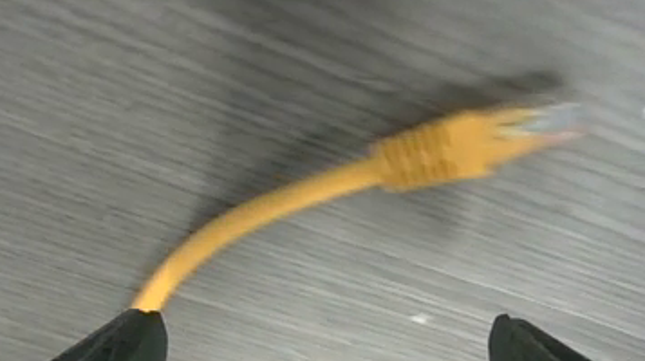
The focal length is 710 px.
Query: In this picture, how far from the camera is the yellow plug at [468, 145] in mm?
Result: 147 millimeters.
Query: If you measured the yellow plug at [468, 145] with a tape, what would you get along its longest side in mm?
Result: 46 millimeters.
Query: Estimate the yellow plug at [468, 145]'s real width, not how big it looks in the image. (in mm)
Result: 14 millimeters.
